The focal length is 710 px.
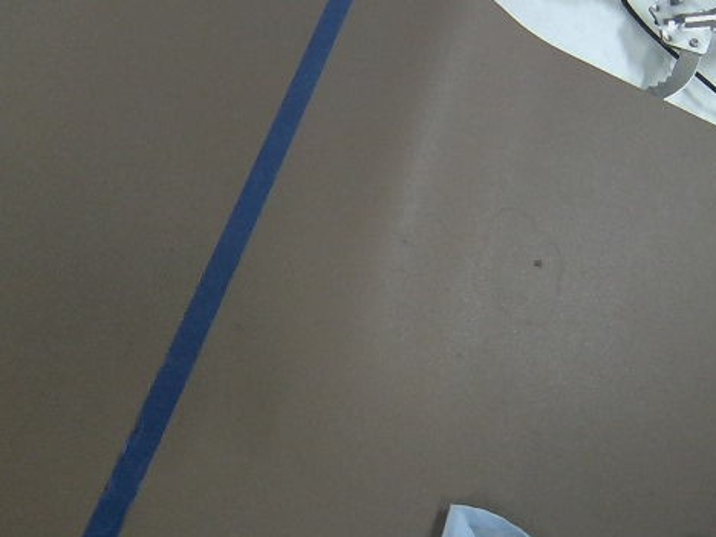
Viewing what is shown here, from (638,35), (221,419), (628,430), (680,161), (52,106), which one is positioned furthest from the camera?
(638,35)

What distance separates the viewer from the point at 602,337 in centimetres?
29.9

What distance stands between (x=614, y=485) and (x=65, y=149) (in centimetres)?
24.4

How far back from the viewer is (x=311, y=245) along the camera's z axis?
10.84 inches

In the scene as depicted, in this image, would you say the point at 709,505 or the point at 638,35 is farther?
the point at 638,35

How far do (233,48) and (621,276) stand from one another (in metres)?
0.194

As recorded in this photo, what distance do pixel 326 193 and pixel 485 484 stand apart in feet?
0.417

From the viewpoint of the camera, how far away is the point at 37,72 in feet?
0.882

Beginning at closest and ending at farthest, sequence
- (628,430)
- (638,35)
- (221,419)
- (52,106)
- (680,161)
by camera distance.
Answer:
(221,419) < (52,106) < (628,430) < (680,161) < (638,35)

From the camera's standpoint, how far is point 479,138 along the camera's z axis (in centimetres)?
31.7

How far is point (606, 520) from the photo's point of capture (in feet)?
0.887

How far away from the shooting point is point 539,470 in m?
0.270

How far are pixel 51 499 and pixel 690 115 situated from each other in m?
0.333

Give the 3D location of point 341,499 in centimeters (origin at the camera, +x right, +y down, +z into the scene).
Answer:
(-0.6, 8.0, 24.5)

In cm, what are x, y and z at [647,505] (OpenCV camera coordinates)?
(11.3, 9.3, 27.8)

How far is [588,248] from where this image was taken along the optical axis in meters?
0.313

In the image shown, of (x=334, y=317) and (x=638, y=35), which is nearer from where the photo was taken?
(x=334, y=317)

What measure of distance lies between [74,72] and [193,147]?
0.175ft

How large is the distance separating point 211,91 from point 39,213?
0.083 m

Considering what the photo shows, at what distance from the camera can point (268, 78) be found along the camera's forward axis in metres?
0.297

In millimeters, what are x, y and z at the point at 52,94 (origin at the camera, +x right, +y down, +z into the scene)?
(-115, -66, 268)

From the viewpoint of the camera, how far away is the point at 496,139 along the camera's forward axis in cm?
31.9

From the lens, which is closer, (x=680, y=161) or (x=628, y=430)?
(x=628, y=430)
